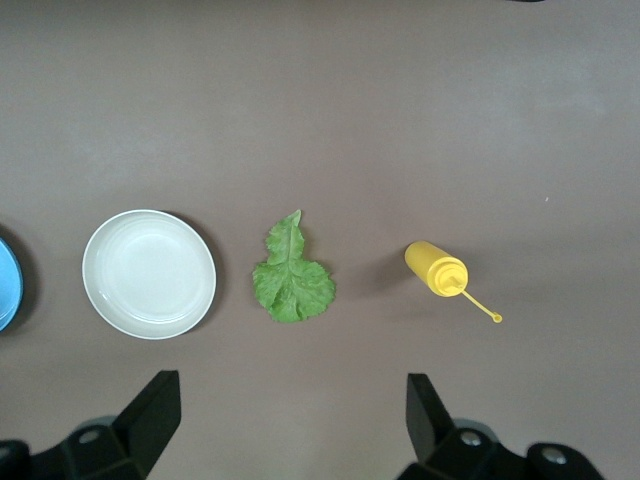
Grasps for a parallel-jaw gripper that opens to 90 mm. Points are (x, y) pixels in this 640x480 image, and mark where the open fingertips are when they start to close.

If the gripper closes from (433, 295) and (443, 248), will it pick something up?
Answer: Yes

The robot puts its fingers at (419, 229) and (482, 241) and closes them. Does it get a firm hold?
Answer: No

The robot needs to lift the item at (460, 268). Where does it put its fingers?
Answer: [[422, 293], [461, 251]]

